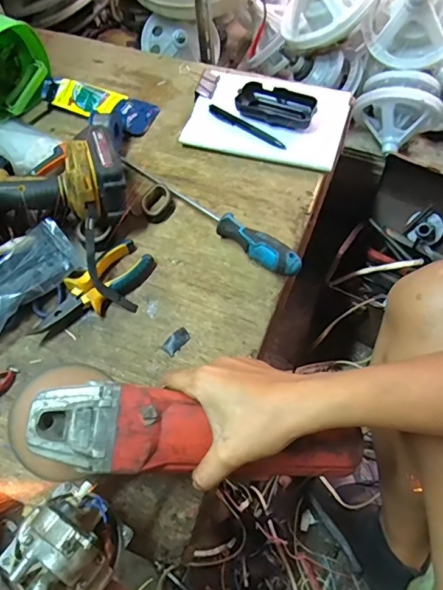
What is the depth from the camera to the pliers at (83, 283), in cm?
53.3
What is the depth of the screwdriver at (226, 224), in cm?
57.4
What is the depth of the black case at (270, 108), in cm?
65.0
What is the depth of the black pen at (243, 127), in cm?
64.4
